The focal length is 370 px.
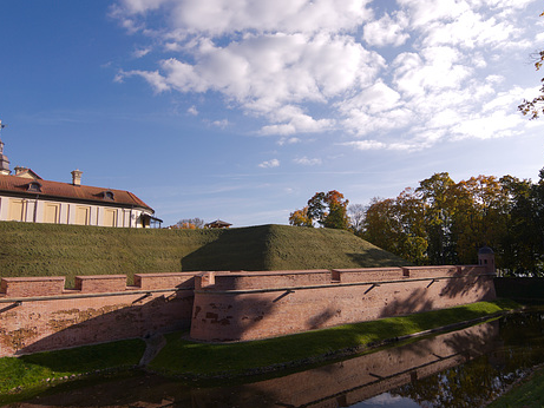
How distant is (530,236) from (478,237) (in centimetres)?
421

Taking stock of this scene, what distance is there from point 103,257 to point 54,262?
2966 millimetres

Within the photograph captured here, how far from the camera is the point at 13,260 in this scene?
2067cm

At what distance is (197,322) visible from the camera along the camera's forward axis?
15865mm

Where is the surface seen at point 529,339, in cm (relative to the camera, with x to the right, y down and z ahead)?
(1247, 656, 1752)

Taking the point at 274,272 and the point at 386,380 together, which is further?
the point at 274,272

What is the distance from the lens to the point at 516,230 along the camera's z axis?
34991mm

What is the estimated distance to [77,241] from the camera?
2473 centimetres

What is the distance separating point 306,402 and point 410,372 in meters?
4.78

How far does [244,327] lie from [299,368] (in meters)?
2.91

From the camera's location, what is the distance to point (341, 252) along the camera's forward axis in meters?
31.9

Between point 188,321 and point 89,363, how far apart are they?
497 cm

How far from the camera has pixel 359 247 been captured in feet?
112

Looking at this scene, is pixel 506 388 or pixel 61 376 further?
pixel 61 376

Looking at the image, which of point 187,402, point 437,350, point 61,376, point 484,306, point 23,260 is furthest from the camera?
point 484,306

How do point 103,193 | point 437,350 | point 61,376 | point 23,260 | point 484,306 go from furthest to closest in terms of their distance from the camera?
point 103,193 > point 484,306 > point 23,260 > point 437,350 > point 61,376

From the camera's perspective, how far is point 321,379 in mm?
12520

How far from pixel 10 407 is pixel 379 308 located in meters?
16.5

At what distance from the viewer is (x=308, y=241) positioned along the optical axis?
32.3 meters

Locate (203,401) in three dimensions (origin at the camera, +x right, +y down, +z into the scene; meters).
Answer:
(-2.04, 5.93, 10.93)

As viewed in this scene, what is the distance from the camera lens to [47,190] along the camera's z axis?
36.6 meters

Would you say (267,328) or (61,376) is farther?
(267,328)

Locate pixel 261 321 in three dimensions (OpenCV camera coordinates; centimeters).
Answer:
(-44, 506, 1575)
